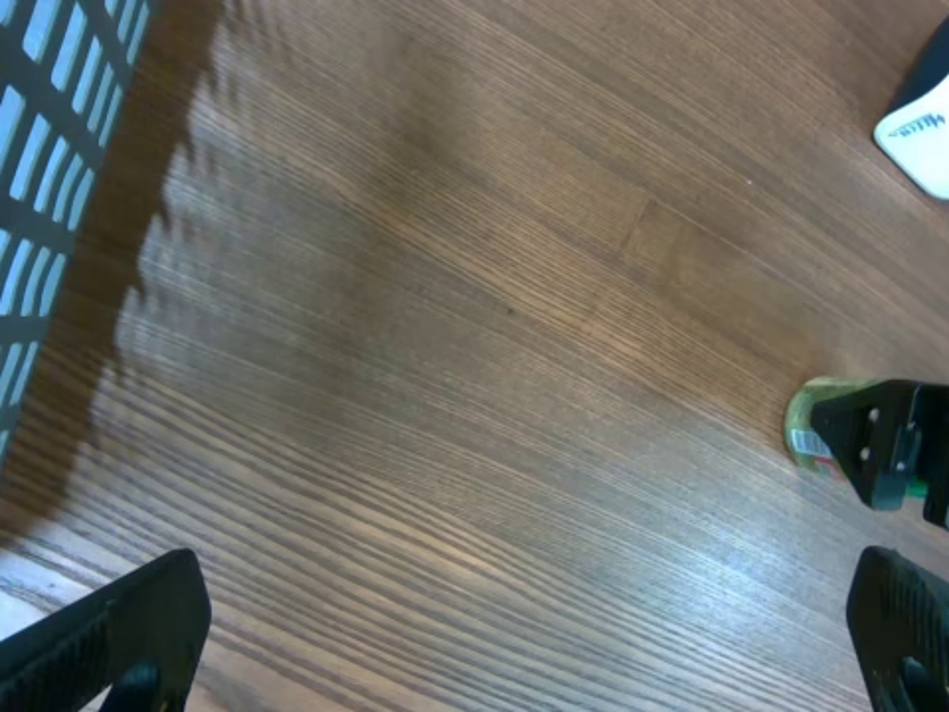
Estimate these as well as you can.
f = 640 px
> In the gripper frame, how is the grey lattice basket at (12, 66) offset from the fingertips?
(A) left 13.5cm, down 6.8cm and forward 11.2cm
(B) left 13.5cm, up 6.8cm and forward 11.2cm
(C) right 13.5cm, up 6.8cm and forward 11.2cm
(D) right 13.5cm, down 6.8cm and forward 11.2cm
(B)
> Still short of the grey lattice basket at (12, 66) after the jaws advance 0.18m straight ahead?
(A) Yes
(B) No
(B)
